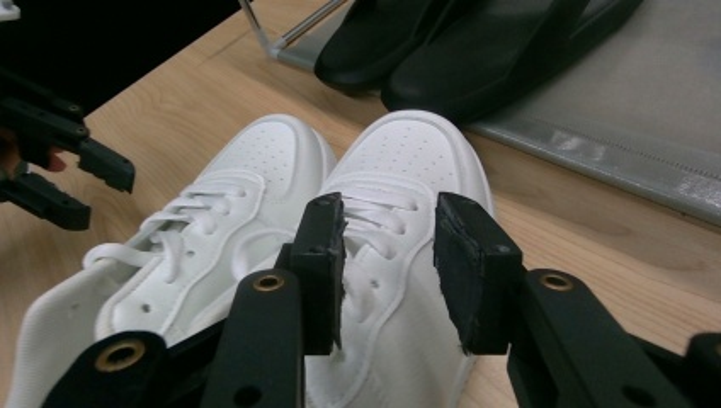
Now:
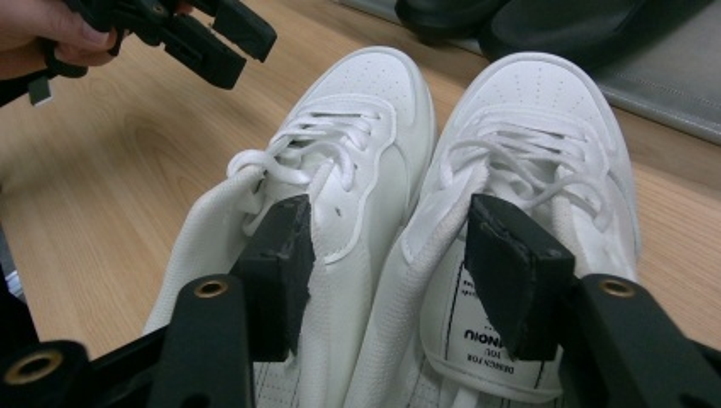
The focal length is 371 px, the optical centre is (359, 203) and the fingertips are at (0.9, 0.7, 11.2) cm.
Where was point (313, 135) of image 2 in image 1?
[178, 218]
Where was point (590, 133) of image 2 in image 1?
[427, 198]
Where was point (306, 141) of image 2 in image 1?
[179, 223]
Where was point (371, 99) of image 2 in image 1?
[247, 174]
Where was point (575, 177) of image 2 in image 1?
[376, 257]
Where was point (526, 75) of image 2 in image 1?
[394, 136]
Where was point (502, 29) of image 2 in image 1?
[399, 83]
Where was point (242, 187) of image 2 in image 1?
[88, 282]
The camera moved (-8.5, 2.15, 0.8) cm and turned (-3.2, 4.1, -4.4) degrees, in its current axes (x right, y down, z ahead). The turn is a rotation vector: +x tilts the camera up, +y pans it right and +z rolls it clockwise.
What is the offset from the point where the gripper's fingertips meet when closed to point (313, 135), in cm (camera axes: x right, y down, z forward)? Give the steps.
In image 1: (178, 218)
Lens distortion: small
With the camera's turn undone = (178, 218) rotated by (3.2, -4.1, 4.4) degrees = (144, 182)
Disparity in x = 144 - 313 = -169 px
Pixels from centre = 144 - 359 = -215 px
Depth = (focal length * move right - pixels from centre * move ahead) / disparity = (371 * (-8.5) - (-215) * 0.8) / (-169) = (-3153.5 - (-172)) / (-169) = -2981.5 / (-169) = 17.6 cm
Right of the camera = (x - centre x) * depth / focal length = (313 - 359) * 17.6 / 371 = -2.2 cm
Down from the camera = (y - centre y) * depth / focal length = (135 - 203) * 17.6 / 371 = -3.2 cm
From the fingertips = (right, down, depth) - fingertips = (-2.2, -3.2, 17.6) - (0.9, 0.7, 11.2) = (-3.1, -3.9, 6.4) cm
Between the fingers? no
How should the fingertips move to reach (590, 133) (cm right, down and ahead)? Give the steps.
In image 1: (427, 198)
Lens distortion: small
With the camera's turn undone = (427, 198) rotated by (3.2, -4.1, 4.4) degrees = (401, 182)
Disparity in x = 401 - 590 = -189 px
Pixels from centre = 401 - 359 = 42 px
Depth = (focal length * move right - pixels from centre * move ahead) / disparity = (371 * (-8.5) - 42 * 0.8) / (-189) = (-3153.5 - 33.6) / (-189) = -3187.1 / (-189) = 16.9 cm
Right of the camera = (x - centre x) * depth / focal length = (590 - 359) * 16.9 / 371 = 10.5 cm
Down from the camera = (y - centre y) * depth / focal length = (133 - 203) * 16.9 / 371 = -3.2 cm
From the fingertips = (right, down, depth) - fingertips = (10.5, -3.2, 16.9) - (0.9, 0.7, 11.2) = (9.6, -3.9, 5.7) cm
Between the fingers? no
